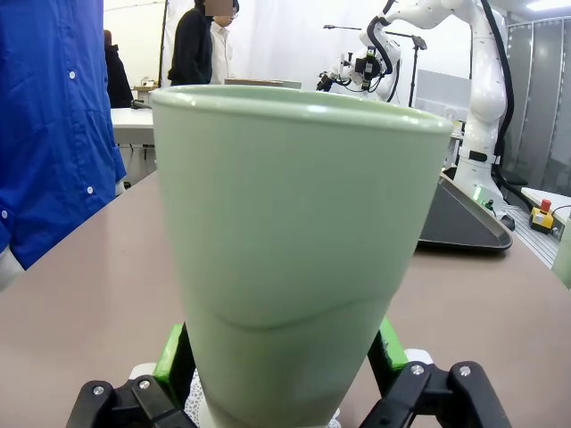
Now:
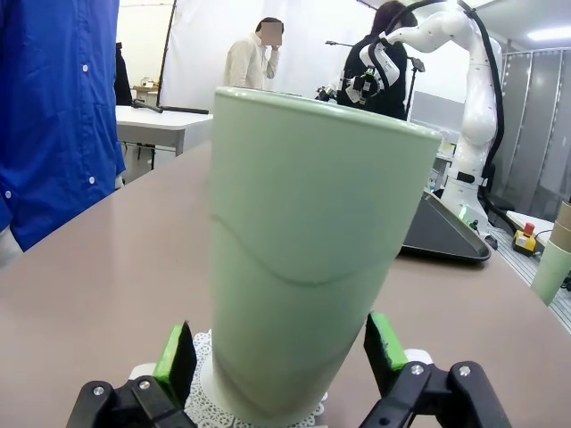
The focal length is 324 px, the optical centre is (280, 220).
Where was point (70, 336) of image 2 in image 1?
[59, 377]
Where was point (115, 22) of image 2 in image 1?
[100, 25]
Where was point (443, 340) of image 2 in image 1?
[471, 350]
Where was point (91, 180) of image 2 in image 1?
[89, 190]
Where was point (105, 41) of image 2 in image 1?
[92, 45]
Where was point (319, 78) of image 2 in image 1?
[320, 63]
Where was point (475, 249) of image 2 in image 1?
[495, 236]
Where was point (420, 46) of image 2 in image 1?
[420, 23]
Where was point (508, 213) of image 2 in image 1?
[522, 190]
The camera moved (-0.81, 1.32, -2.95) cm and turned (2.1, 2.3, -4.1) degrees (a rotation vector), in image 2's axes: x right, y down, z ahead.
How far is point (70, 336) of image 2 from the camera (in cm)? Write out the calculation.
Same point in image 1: (59, 377)
Lens distortion: too large to triangulate
Estimated depth ≈ 15.3 cm
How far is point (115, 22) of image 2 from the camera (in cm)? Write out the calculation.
Same point in image 1: (100, 25)
Lens distortion: too large to triangulate
Estimated depth ≈ 53.8 cm
